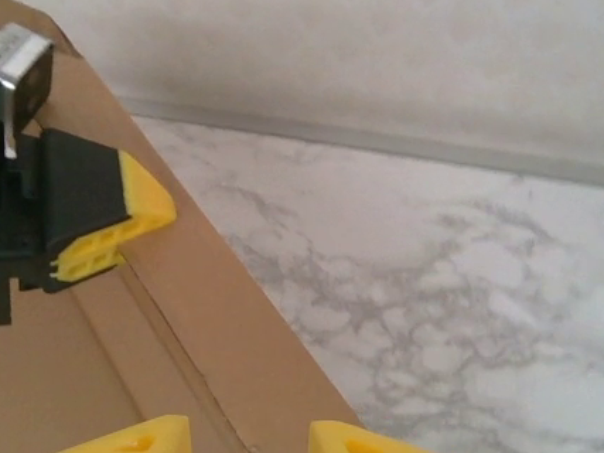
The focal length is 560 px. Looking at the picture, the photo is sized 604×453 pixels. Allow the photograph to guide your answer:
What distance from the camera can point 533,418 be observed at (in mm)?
415

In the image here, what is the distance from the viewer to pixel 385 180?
53.9 centimetres

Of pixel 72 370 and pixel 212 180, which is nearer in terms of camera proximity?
pixel 72 370

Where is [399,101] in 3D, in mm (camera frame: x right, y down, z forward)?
(94, -122, 553)

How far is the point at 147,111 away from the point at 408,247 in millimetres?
317

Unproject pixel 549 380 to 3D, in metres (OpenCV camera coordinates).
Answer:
(0.183, 0.114, 0.431)

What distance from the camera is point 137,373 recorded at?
428 millimetres

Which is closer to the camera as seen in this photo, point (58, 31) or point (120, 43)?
point (58, 31)

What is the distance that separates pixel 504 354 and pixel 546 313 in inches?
2.08

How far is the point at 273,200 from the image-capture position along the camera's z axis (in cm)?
52.6

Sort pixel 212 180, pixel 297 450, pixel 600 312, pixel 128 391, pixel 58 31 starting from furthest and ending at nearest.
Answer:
pixel 212 180 > pixel 600 312 > pixel 128 391 > pixel 58 31 > pixel 297 450

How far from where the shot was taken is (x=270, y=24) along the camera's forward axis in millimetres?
506

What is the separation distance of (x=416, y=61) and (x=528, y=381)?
28.2 cm

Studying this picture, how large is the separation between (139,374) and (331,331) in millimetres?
157

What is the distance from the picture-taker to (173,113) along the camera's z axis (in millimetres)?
599

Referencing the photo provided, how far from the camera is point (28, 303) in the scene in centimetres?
45.6

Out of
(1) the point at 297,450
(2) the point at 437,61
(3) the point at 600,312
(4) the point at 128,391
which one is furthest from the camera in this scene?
(2) the point at 437,61

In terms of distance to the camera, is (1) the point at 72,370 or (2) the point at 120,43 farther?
(2) the point at 120,43

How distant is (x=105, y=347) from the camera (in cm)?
43.9

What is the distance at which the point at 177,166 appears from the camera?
0.552 metres

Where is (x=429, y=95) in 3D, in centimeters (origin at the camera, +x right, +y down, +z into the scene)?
(11.9, -12.3, 53.9)

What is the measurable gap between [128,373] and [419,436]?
0.225 metres
